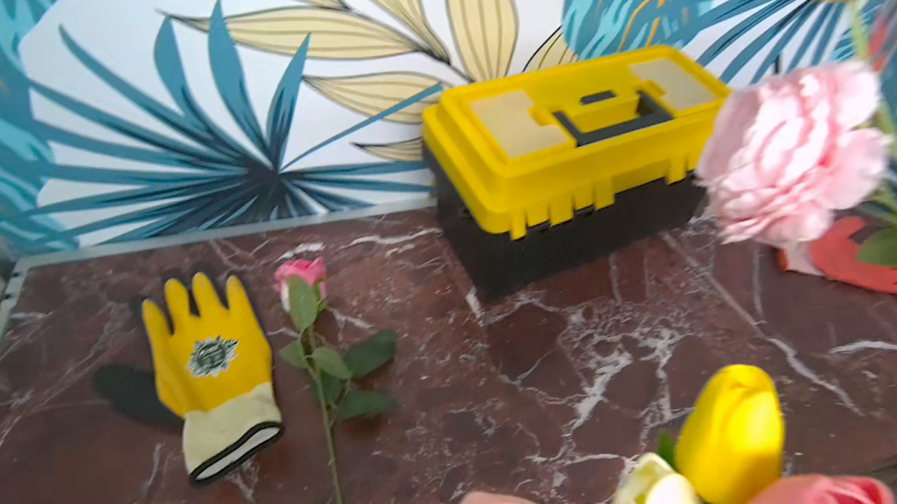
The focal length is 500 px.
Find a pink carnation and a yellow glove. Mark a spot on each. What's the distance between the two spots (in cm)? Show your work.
Pink carnation: pixel (791, 159), depth ≈ 18.4 cm
Yellow glove: pixel (210, 354), depth ≈ 48.7 cm
Gap across the image ≈ 41.3 cm
Depth gap = 48.7 − 18.4 = 30.3 cm
Total distance = √(gap across the image² + depth gap²) = √(41.3² + 30.3²) = 51.2 cm
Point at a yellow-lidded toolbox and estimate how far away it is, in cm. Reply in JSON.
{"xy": [570, 148], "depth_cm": 48.6}
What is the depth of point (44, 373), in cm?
47.4
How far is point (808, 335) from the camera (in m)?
0.60
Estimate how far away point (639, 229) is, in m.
0.64
